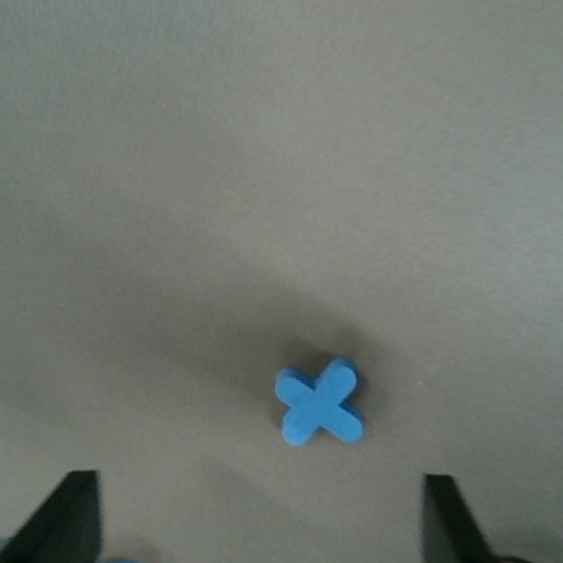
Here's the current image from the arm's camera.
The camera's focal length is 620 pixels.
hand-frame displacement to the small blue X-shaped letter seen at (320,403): 0.017 m to the right / 0.025 m up / 0.019 m forward
